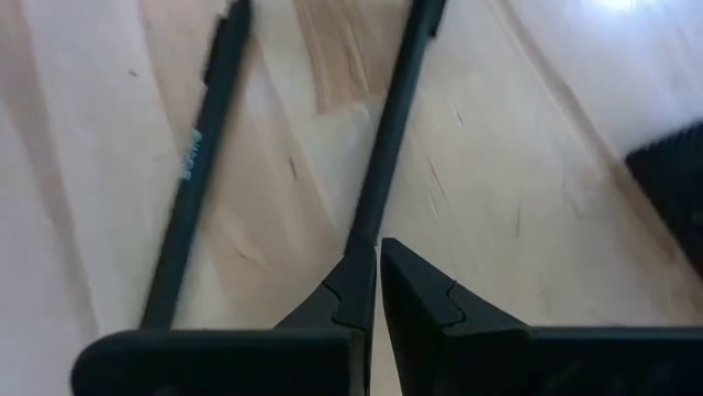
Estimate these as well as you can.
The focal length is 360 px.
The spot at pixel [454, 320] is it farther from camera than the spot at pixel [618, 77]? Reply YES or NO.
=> NO
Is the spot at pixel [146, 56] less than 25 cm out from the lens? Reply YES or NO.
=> YES
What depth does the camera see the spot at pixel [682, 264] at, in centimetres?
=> It's about 12.0 cm away.
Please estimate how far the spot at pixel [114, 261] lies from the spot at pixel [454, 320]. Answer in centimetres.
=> Just about 12.1 cm.
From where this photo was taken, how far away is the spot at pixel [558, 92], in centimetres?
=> 13.5 cm or so.
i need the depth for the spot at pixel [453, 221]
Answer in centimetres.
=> Its depth is about 12.5 cm.
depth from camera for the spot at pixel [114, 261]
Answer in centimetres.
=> 12.6 cm from the camera.
